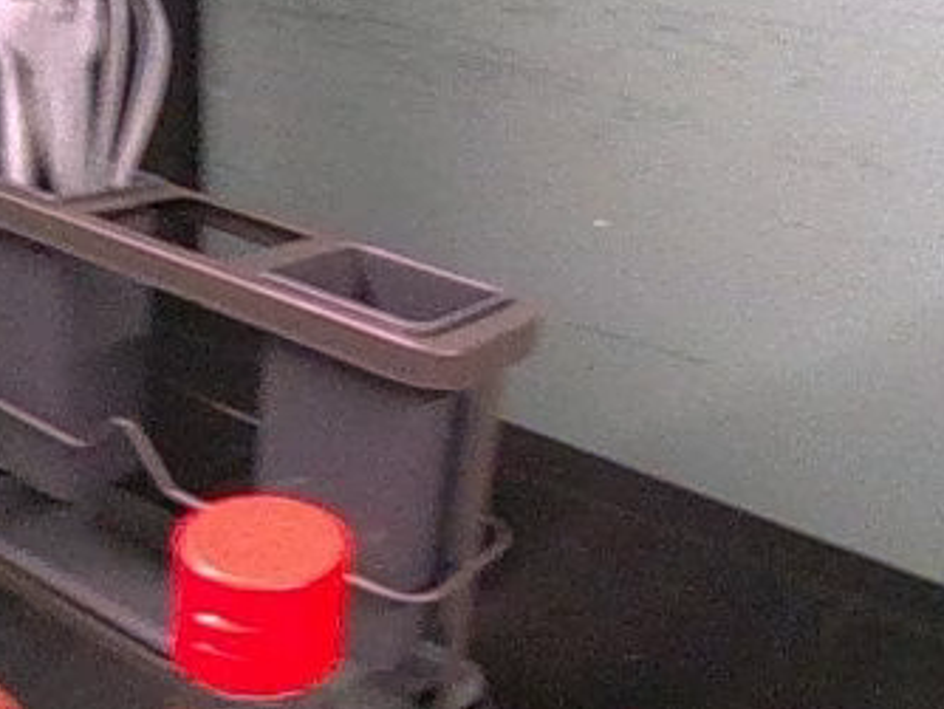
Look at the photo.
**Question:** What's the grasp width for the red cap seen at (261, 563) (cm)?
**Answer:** 2.7 centimeters

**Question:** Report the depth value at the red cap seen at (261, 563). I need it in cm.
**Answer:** 17.6 centimeters

